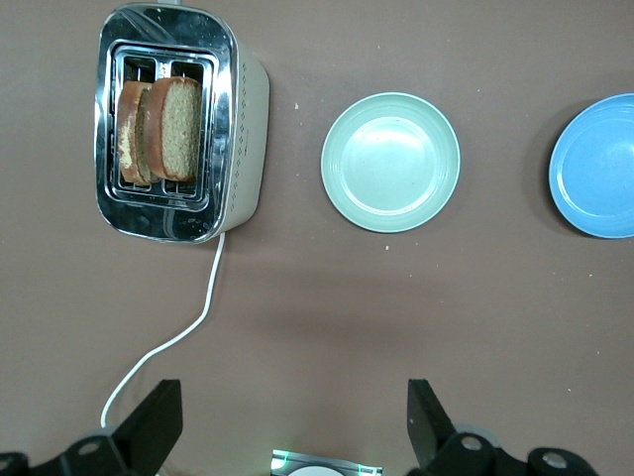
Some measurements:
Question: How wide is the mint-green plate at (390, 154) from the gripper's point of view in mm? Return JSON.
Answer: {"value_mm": 198}

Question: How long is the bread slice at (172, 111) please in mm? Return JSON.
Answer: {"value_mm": 101}

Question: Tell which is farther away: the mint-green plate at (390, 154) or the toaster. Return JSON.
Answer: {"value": "mint-green plate"}

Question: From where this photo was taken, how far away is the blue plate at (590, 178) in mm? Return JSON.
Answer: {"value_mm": 546}

